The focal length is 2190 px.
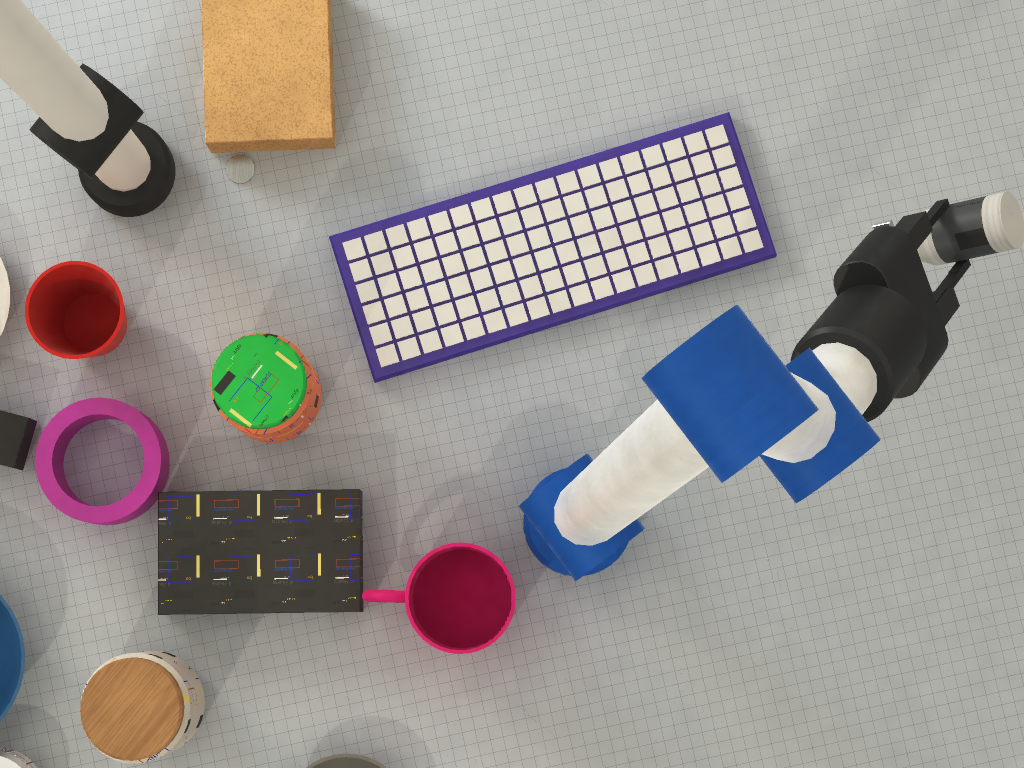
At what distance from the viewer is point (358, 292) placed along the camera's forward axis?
1846 mm

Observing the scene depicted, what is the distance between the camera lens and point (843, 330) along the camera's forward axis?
4.777 feet

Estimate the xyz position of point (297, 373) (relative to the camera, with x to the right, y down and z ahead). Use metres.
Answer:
(-0.170, -0.008, 1.734)

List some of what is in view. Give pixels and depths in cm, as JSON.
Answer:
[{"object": "jar", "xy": [265, 388], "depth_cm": 173.2}, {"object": "coin", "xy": [240, 169], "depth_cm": 187.1}]

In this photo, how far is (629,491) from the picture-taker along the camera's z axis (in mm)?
1456

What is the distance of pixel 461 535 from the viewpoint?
6.046 ft

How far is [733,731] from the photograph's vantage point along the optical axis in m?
1.827

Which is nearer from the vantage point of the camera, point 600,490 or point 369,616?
point 600,490

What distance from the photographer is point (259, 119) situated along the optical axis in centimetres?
183.5

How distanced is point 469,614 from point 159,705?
0.901 feet

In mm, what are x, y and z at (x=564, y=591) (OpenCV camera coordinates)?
(44, 174, 1838)

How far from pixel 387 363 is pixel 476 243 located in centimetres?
12.7

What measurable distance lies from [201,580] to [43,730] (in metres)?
0.188

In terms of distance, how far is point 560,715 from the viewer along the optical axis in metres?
1.828

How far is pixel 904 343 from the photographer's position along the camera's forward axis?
1.477m

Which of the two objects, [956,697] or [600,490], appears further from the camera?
[956,697]

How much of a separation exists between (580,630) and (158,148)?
1.766ft
